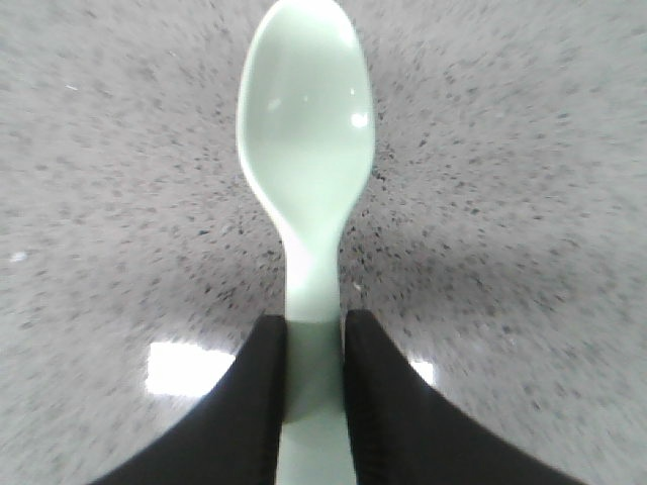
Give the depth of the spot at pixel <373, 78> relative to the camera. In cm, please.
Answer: About 21.3 cm.
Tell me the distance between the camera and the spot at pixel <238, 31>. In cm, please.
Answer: About 21.4 cm.
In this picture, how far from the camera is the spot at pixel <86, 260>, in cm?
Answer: About 20.9 cm.
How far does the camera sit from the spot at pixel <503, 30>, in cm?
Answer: About 21.4 cm.
